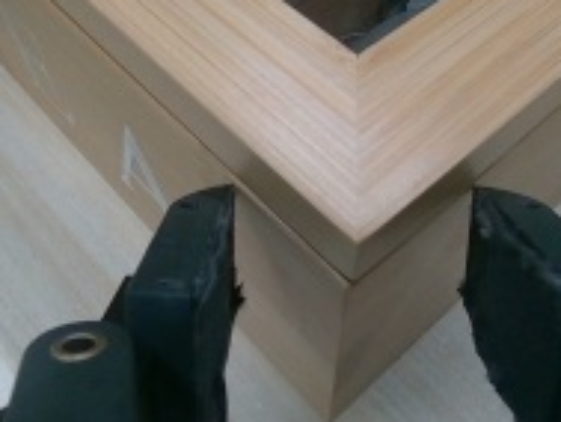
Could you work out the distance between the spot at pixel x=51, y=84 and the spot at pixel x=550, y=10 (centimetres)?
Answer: Somewhere around 12.8 cm.
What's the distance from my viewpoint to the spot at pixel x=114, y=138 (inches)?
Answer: 6.0 in from the camera.
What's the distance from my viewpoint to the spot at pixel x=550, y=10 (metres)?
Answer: Depth: 0.104 m.
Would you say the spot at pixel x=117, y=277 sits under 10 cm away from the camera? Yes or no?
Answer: No
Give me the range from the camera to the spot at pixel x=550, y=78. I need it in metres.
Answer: 0.097 m, roughly.
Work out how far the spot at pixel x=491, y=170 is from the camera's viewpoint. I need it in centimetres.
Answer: The depth is 8.9 cm.
